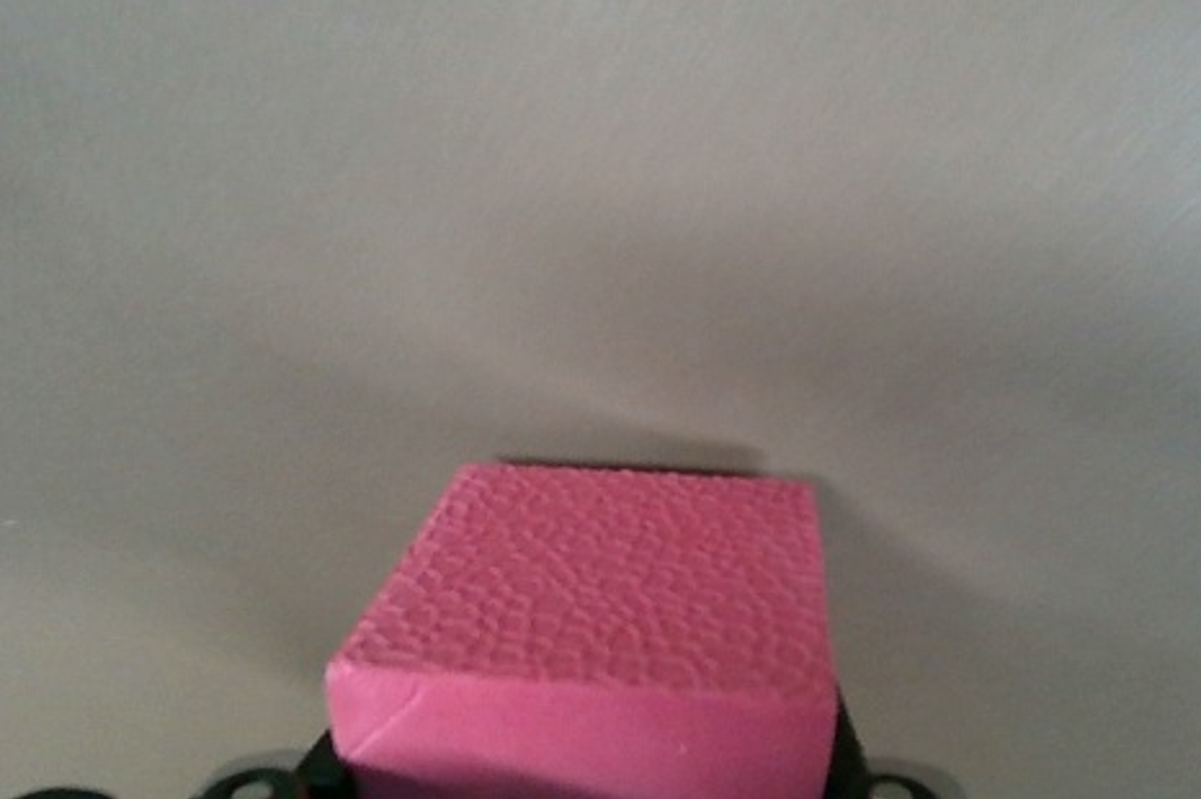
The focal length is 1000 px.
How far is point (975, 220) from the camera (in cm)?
16.5
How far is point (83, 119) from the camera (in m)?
0.169
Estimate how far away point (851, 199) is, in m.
0.165
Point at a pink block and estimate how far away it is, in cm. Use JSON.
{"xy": [583, 694], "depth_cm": 11.1}
